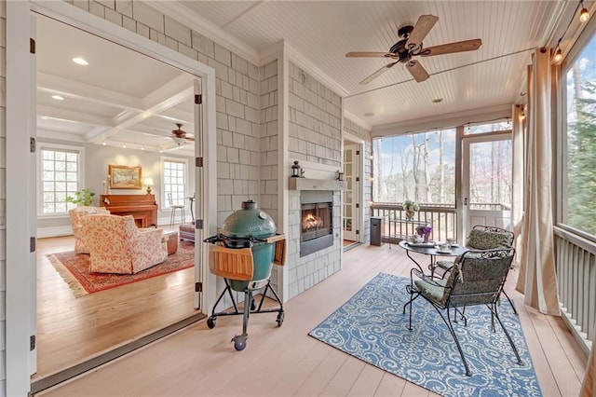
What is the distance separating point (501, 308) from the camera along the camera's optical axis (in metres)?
2.76

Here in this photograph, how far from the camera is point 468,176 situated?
16.4 ft

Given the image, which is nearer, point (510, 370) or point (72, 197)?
point (510, 370)

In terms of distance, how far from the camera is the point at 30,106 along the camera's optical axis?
5.23 feet

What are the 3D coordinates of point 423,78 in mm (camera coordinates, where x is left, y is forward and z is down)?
(-1465, 2867, -1399)

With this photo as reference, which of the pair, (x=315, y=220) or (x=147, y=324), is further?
(x=315, y=220)

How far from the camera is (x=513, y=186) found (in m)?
3.98

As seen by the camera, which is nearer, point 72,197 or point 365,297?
point 365,297

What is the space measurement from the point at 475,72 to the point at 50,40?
5292 millimetres

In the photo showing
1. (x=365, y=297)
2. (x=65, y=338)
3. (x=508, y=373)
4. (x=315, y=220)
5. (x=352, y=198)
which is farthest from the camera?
(x=352, y=198)

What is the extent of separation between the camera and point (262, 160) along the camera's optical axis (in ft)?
10.2

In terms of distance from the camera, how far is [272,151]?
9.83 feet

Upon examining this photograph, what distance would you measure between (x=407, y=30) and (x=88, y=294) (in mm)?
4728

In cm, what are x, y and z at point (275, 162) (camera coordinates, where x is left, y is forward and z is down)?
(28, 297, -43)

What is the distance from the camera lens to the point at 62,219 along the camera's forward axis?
22.4 feet

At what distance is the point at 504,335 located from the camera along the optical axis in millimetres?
2211

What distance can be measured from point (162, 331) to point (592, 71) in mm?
4338

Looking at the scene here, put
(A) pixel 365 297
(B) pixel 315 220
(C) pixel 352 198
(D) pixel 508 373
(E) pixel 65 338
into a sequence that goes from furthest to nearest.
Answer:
(C) pixel 352 198, (B) pixel 315 220, (A) pixel 365 297, (E) pixel 65 338, (D) pixel 508 373

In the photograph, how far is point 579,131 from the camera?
7.36ft

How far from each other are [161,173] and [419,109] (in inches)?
329

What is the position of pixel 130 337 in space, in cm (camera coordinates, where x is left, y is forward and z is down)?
(147, 216, 123)

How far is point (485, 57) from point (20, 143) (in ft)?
15.2

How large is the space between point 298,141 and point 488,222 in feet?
13.9
